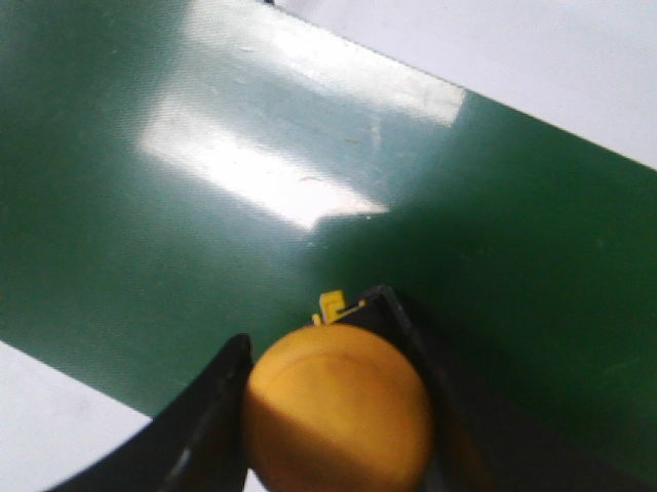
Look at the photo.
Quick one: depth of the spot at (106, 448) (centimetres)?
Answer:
25.0
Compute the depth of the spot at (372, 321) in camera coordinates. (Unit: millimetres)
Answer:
114
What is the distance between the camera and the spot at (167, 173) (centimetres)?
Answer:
17.6
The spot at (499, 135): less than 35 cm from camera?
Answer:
yes
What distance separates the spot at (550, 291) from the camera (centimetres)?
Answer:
16.4
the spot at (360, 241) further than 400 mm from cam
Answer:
no
